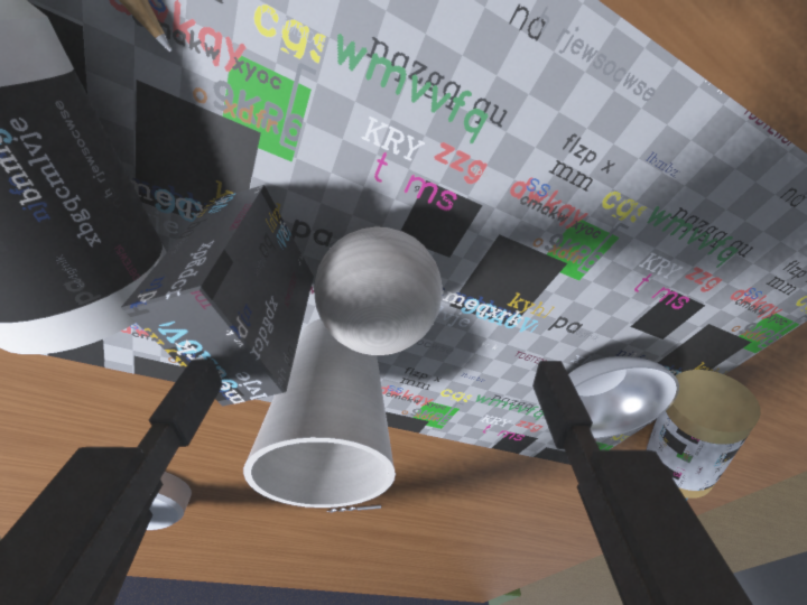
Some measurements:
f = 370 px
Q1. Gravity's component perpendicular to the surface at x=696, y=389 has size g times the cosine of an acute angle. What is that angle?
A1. 90 degrees

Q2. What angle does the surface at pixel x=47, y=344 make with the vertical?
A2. 81 degrees

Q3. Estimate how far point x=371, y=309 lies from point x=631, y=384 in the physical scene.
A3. 21.6cm

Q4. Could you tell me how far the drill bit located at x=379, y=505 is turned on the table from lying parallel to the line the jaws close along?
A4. 4 degrees

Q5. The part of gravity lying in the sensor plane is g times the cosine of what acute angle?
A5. 50 degrees

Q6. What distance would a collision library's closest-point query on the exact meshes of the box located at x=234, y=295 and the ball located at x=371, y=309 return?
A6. 0.8cm

